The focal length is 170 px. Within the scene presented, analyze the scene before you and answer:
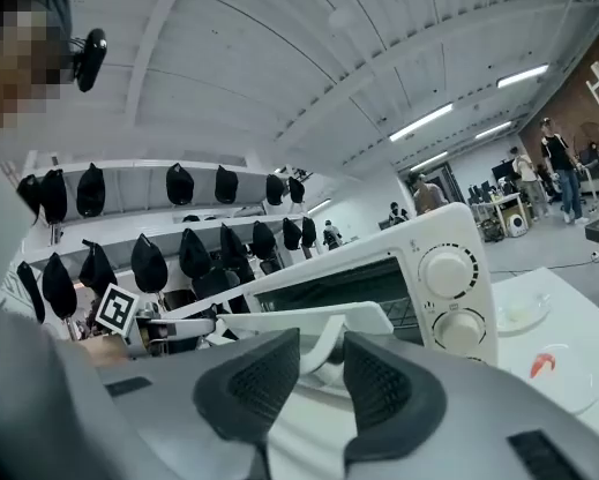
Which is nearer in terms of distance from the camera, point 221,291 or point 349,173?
point 221,291

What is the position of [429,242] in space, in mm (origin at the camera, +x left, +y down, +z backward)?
(-113, 2, -127)

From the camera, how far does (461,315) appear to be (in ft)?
0.357

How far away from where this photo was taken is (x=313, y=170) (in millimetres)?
3148

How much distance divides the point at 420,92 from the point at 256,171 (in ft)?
9.605

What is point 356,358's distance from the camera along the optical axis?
0.086 m

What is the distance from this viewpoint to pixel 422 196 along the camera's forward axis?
1934mm

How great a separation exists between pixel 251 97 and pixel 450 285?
2336mm

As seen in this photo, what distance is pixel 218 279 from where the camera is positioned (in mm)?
1211

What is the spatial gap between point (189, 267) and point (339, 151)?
3.533 metres

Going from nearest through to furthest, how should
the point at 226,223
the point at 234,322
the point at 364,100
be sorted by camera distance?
1. the point at 234,322
2. the point at 226,223
3. the point at 364,100

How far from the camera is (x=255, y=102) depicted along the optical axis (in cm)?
171.6

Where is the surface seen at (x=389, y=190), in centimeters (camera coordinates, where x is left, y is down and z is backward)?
(-241.1, -135.3, -422.7)

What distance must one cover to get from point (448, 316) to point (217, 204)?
1.838m

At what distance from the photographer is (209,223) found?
98.1 cm

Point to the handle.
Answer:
[327, 340]

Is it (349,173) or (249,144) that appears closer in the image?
(249,144)

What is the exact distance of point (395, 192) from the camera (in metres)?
4.147
